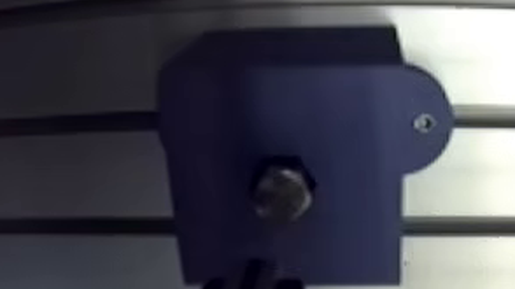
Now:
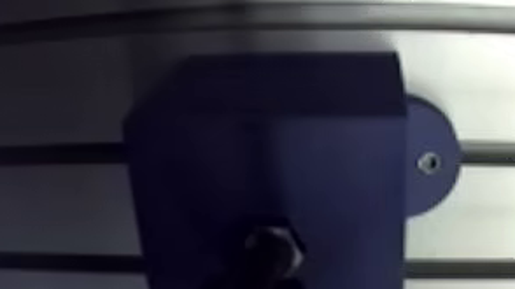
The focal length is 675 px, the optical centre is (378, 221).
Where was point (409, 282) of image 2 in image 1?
[406, 239]
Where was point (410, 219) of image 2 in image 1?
[407, 177]
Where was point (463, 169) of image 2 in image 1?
[455, 130]
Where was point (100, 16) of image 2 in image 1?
out of view
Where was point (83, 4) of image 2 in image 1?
out of view
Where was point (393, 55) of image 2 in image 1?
[391, 28]
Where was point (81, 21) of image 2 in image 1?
[110, 2]
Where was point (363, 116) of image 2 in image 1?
[364, 67]
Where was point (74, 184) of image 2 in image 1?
[101, 151]
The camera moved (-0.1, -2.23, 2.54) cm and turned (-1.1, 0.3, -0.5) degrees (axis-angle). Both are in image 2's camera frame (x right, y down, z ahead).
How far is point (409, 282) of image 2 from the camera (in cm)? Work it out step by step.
Same point in image 1: (406, 239)
Lens distortion: small
Corrected for the turn = (406, 239) rotated by (1.1, -0.3, 0.5) degrees = (402, 226)
Disparity in y = 226 - 282 = -56 px
Pixels from centre = 226 - 221 = 5 px
Depth = (focal length * move down - pixels from centre * move ahead) / disparity = (675 * (-2.23) - 5 * 2.54) / (-56) = (-1505.25 - 12.7) / (-56) = -1517.95 / (-56) = 27.1 cm
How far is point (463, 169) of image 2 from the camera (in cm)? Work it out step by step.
Same point in image 1: (455, 130)
Lens distortion: small
Corrected for the turn = (455, 130) rotated by (1.1, -0.3, 0.5) degrees = (452, 117)
Disparity in y = 117 - 169 = -52 px
Pixels from centre = 117 - 221 = -104 px
Depth = (focal length * move down - pixels from centre * move ahead) / disparity = (675 * (-2.23) - (-104) * 2.54) / (-52) = (-1505.25 - (-264.16)) / (-52) = -1241.09 / (-52) = 23.9 cm
